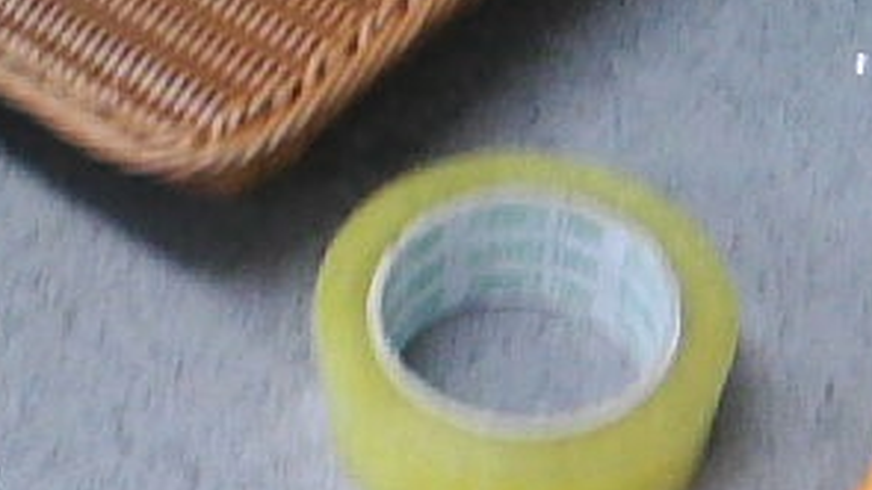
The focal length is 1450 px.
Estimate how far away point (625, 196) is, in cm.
40.3
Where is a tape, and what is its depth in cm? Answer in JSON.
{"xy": [486, 228], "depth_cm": 41.3}
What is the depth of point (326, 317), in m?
0.379
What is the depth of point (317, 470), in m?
0.407
